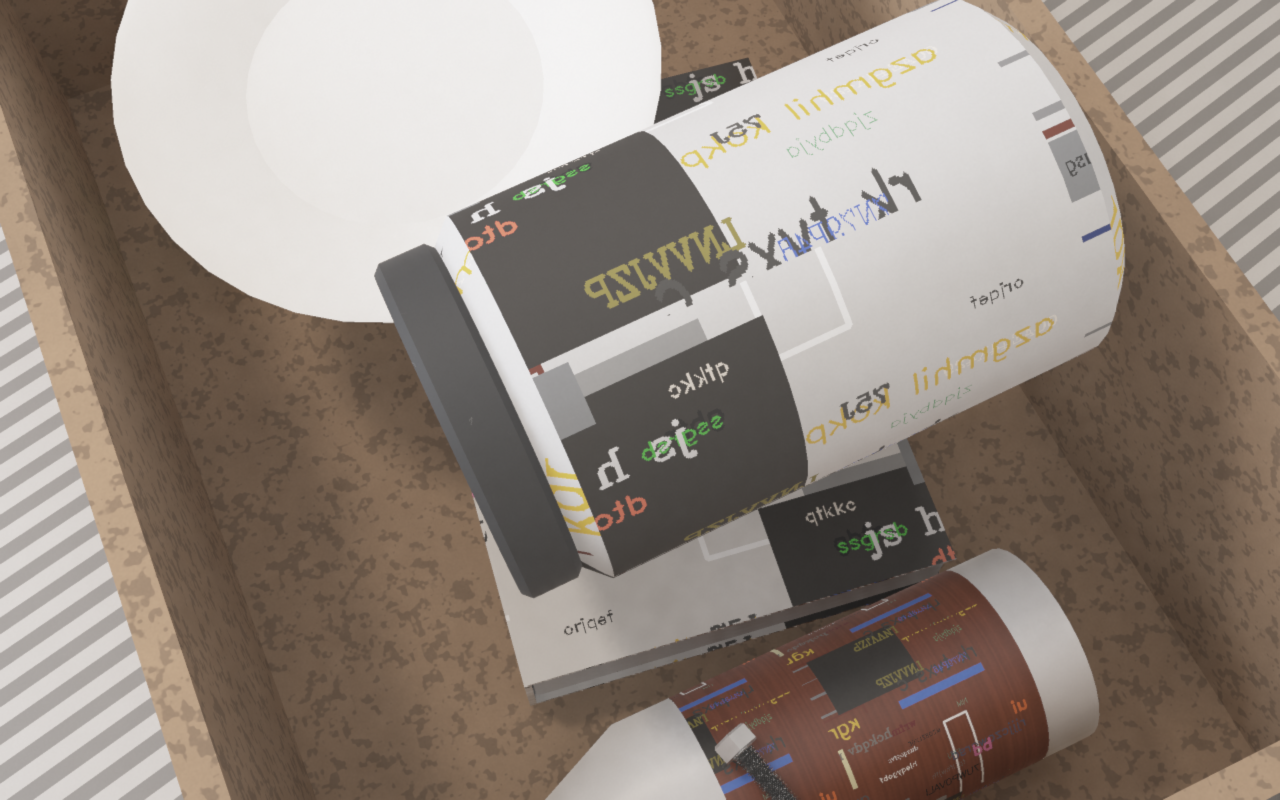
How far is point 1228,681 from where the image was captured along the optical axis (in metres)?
0.403

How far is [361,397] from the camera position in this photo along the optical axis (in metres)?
0.454

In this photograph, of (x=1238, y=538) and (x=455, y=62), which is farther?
(x=455, y=62)

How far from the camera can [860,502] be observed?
0.414m

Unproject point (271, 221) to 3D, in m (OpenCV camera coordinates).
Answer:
(-0.099, -0.048, 0.389)

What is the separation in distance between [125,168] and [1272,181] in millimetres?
389

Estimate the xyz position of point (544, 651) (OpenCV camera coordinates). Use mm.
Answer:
(-26, 69, 396)

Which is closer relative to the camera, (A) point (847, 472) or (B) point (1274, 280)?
(A) point (847, 472)

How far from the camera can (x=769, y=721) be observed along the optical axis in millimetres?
356

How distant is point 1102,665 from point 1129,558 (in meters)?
0.035

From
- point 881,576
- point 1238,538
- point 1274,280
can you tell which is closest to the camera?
point 1238,538

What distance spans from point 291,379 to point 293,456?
0.087ft

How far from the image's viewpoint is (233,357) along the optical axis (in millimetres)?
461

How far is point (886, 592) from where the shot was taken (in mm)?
425

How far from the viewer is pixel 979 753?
1.185 feet

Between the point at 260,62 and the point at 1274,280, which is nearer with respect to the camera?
the point at 260,62

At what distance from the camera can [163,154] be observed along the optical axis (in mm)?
388

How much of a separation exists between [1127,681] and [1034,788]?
0.139ft

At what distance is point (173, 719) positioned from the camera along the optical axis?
0.294m

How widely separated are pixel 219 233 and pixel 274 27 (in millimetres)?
69

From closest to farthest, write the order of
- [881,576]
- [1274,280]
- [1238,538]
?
[1238,538] → [881,576] → [1274,280]

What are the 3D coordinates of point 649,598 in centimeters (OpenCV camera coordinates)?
(0.3, 5.5, 40.3)

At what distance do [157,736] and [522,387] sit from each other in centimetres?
19.8
